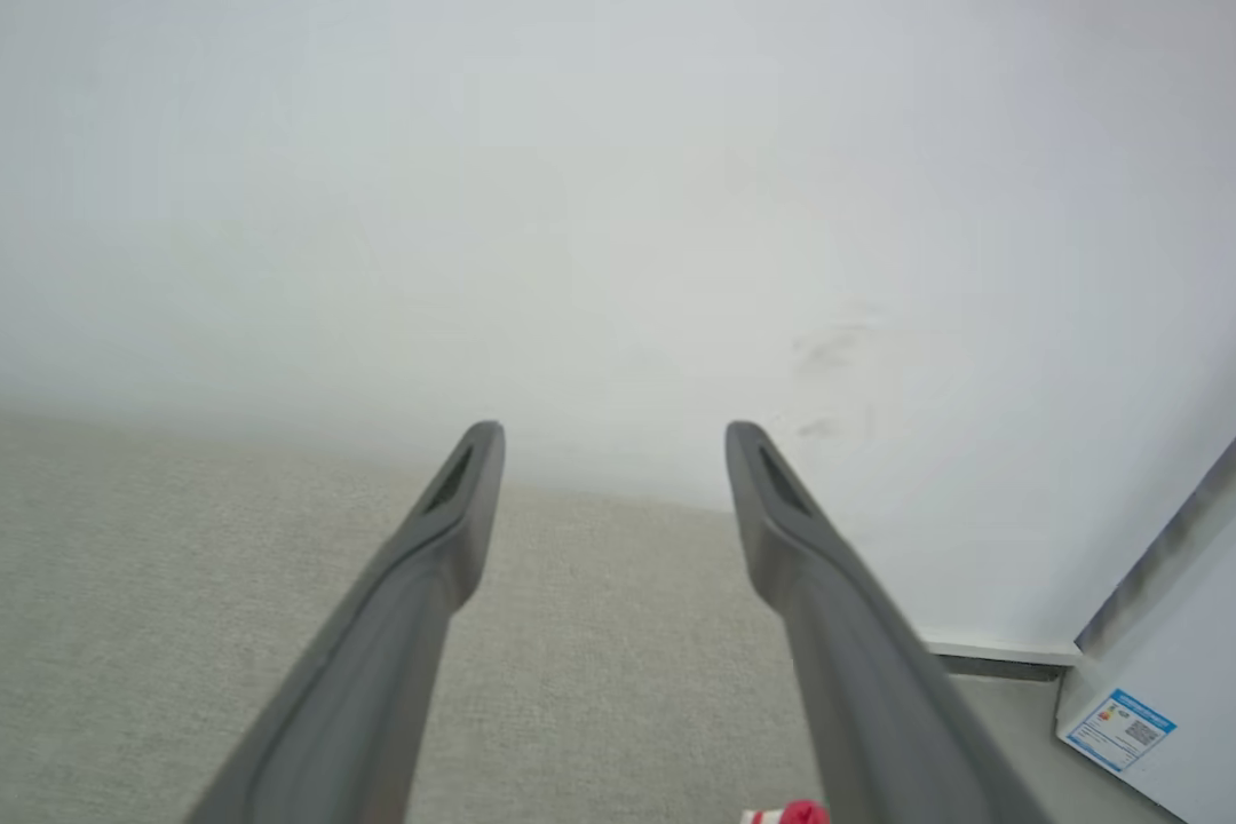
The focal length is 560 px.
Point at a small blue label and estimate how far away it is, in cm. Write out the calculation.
Location: (1120, 728)
Opposite edges: (1097, 708), (1140, 758)
Size in pixels = √((1140 - 1097)² + (758 - 708)²) = 66 px
True size ≈ 8.7 cm
Depth = focal length · true size / size in pixels = 560 · 8.7 / 66 = 73.8 cm
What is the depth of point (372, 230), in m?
0.530
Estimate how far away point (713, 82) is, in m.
0.480
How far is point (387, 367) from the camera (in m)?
0.591
